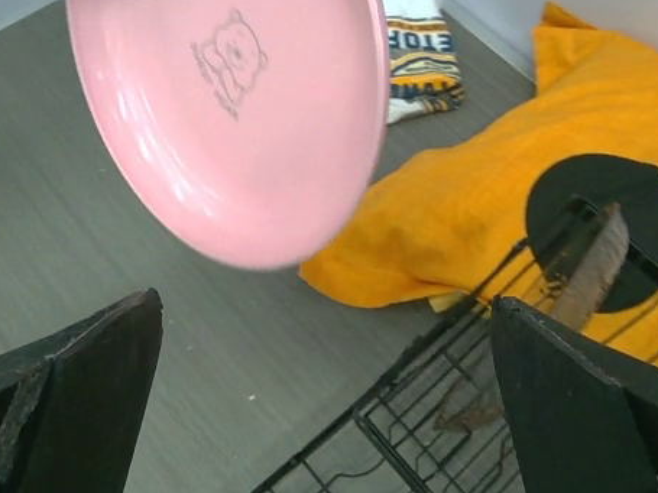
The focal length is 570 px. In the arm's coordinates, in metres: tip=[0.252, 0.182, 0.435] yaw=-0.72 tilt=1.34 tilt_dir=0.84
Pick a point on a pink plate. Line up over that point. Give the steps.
Pink plate: at (233, 64)
Where the gripper would land: (312, 460)
Offset right in the image ~ -0.043 m
Offset up in the image ~ 0.148 m
Image right, in the arm's axes = (cos(yaw), sin(yaw)) = (cos(-0.72), sin(-0.72)) = (0.752, -0.659)
Image up, in the arm's axes = (-sin(yaw), cos(yaw)) = (0.659, 0.752)
Move = offset right * image right + offset up * image up = -0.043 * (0.752, -0.659) + 0.148 * (0.659, 0.752) = (0.065, 0.140) m
Goal = tip + move = (0.252, 0.182) + (0.065, 0.140) = (0.317, 0.322) m
Length of the move = sqrt(0.065**2 + 0.140**2) = 0.154 m
Lined up to begin with (within 0.02 m)? 0.154 >= 0.02, so no
